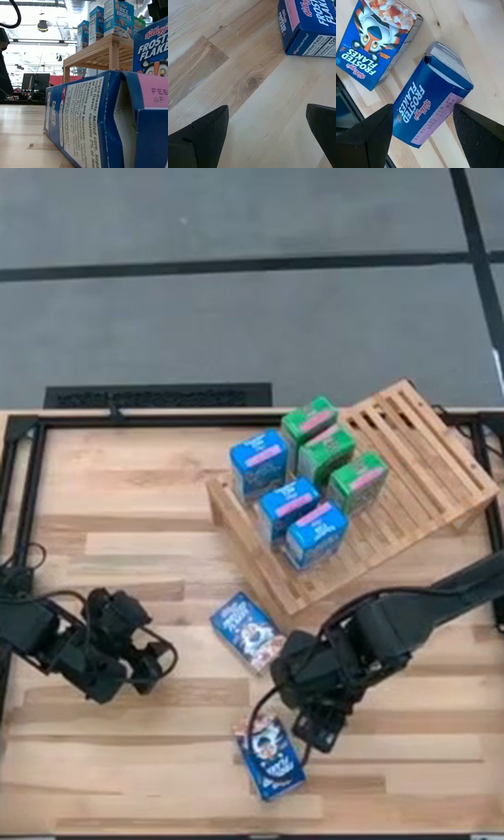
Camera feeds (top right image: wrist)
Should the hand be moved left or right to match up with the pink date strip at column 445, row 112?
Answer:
The side of the gripper that the pink date strip at column 445, row 112 is on is the right.
